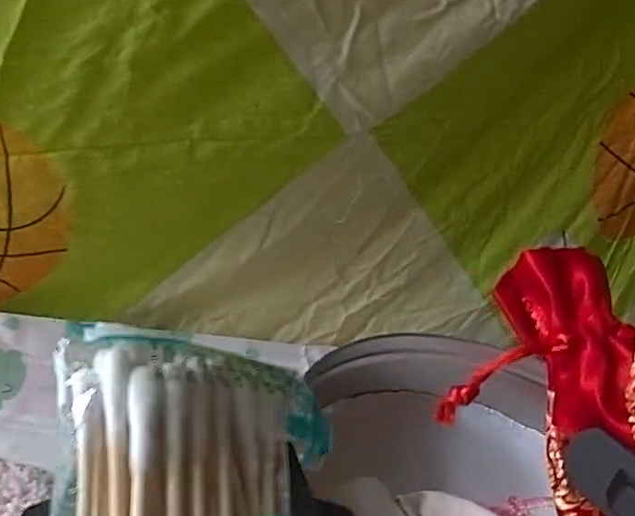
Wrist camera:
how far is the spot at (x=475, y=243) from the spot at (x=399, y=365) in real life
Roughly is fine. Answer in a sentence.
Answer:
The direct distance between the spot at (x=399, y=365) and the spot at (x=475, y=243) works out to 15 centimeters.
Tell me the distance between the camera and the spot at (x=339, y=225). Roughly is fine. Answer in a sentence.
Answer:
In camera coordinates, the spot at (x=339, y=225) has a depth of 41 centimeters.
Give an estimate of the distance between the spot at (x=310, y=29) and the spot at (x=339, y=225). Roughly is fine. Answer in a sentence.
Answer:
The Euclidean distance from the spot at (x=310, y=29) to the spot at (x=339, y=225) measures 15 centimeters.
